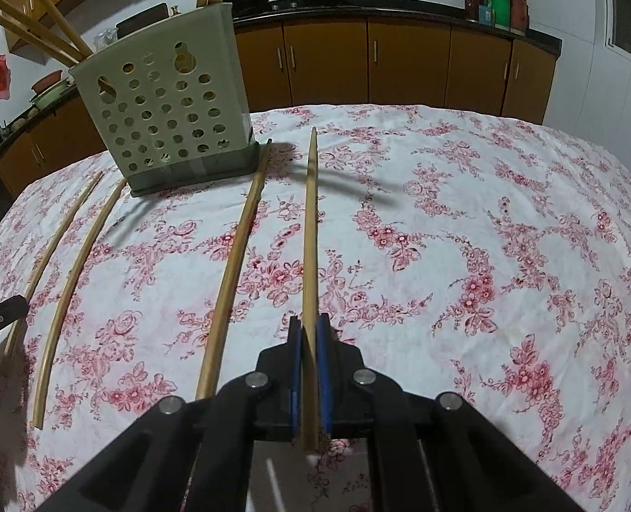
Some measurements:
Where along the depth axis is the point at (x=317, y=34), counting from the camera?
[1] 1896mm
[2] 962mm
[2]
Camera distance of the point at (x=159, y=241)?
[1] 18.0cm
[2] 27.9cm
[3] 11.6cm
[1]
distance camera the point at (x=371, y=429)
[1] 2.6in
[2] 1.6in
[1]
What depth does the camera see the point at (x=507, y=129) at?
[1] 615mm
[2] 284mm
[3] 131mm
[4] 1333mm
[2]
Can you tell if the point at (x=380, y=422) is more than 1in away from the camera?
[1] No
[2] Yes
[2]
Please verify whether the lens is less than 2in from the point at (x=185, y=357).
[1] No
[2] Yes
[1]
